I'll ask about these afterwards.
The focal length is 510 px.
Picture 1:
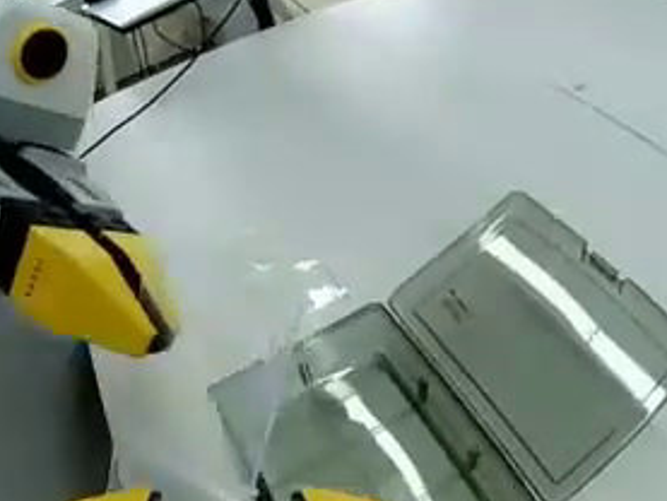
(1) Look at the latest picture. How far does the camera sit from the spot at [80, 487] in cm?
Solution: 27.5 cm
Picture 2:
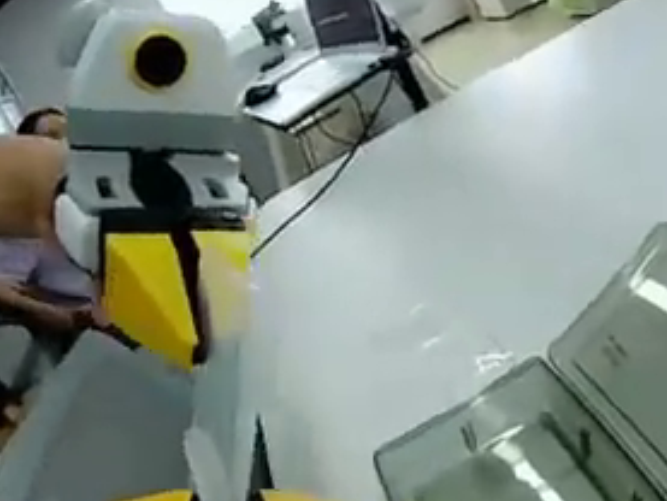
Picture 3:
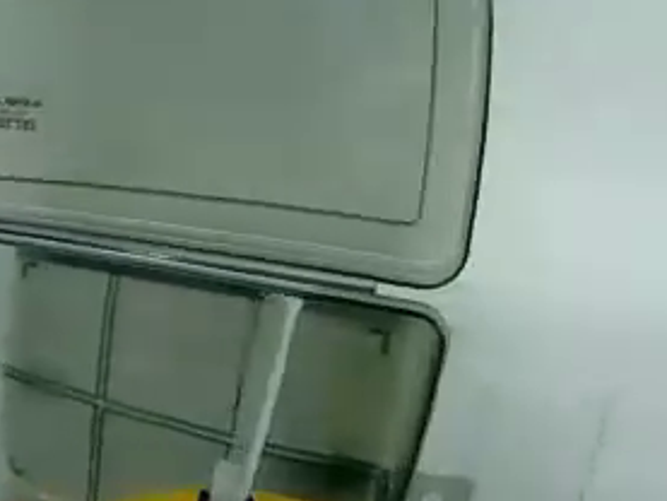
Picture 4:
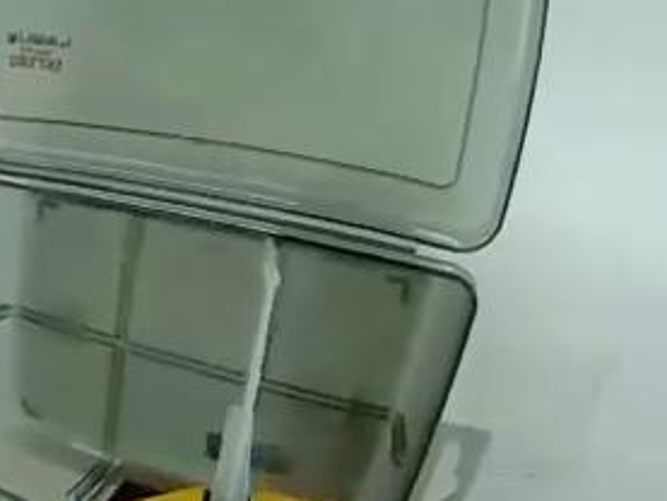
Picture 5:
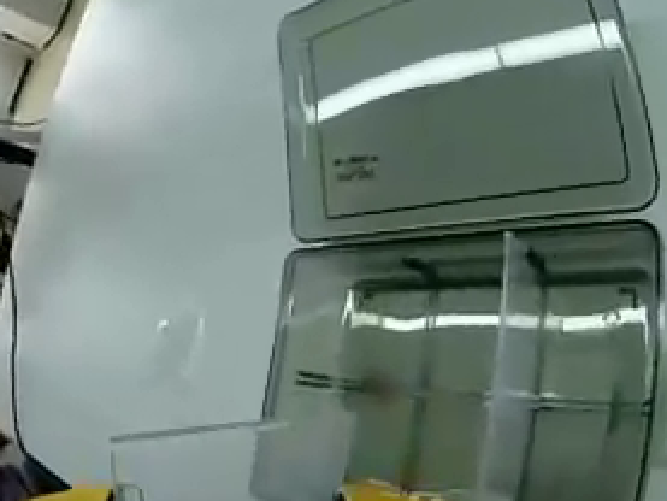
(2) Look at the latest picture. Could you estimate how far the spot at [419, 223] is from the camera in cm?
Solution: 21.2 cm
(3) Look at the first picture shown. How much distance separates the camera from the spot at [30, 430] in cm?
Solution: 27.1 cm
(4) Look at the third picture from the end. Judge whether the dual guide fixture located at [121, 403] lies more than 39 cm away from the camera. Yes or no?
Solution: no
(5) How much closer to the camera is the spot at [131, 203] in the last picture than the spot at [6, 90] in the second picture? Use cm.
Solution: 230.1 cm
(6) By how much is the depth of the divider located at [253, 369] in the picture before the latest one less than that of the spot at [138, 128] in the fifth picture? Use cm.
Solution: 32.0 cm
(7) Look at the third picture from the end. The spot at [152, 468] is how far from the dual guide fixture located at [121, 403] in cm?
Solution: 2.7 cm
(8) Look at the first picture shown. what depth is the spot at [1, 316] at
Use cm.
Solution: 30.9 cm
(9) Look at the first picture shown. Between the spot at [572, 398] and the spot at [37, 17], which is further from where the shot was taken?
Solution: the spot at [572, 398]
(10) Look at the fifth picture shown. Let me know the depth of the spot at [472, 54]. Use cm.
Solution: 19.6 cm
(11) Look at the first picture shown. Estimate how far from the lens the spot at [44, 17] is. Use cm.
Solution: 16.4 cm
